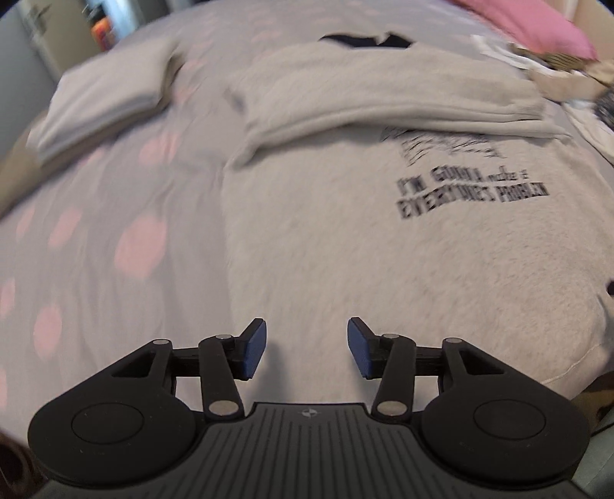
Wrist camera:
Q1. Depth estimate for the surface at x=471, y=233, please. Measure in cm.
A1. It's about 22.9 centimeters away.

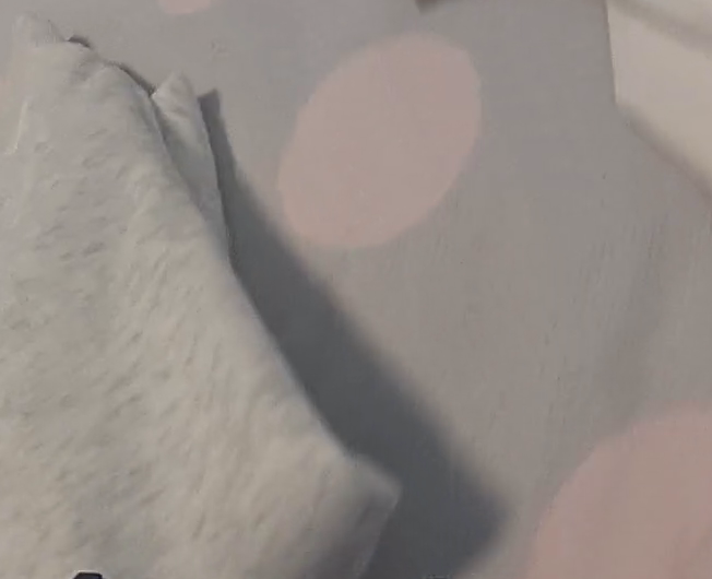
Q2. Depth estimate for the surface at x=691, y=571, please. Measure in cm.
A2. It's about 15.0 centimeters away.

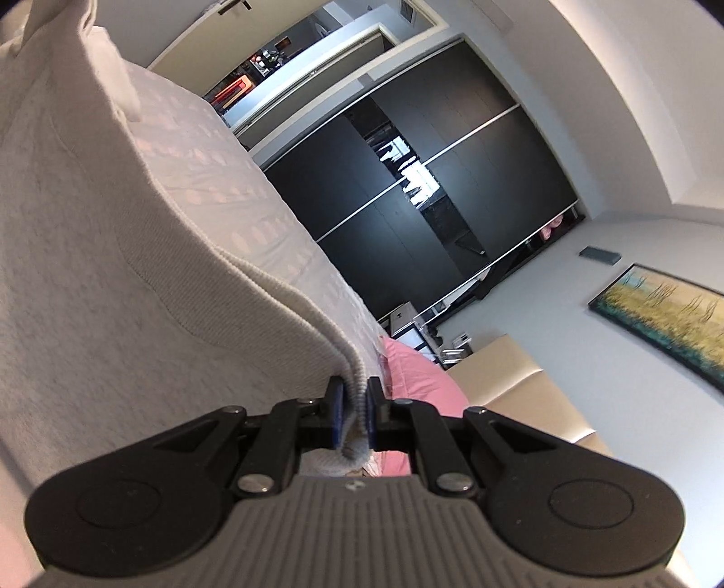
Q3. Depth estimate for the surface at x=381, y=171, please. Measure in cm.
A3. It's about 227.8 centimeters away.

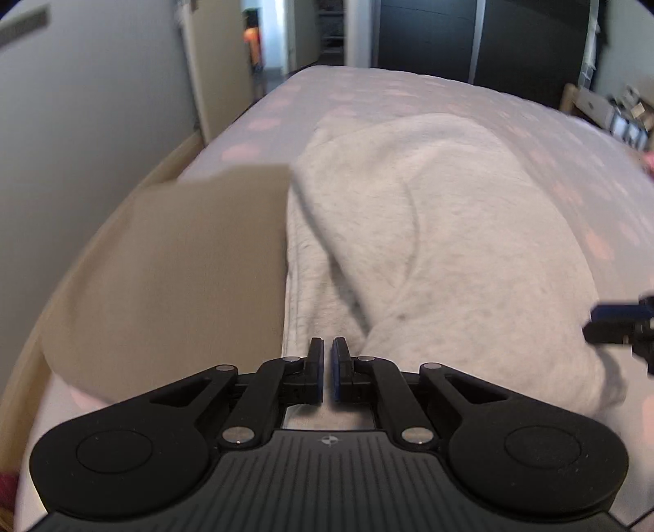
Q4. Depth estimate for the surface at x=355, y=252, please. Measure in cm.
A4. It's about 15.6 centimeters away.

